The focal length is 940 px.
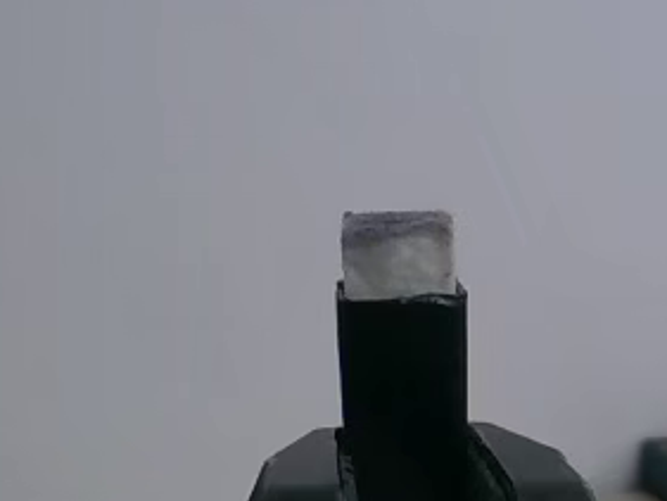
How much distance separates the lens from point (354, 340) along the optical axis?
0.098 metres

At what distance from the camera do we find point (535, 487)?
0.082 meters

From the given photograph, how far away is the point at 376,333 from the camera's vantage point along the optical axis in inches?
3.85

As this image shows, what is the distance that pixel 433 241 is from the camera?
0.099m
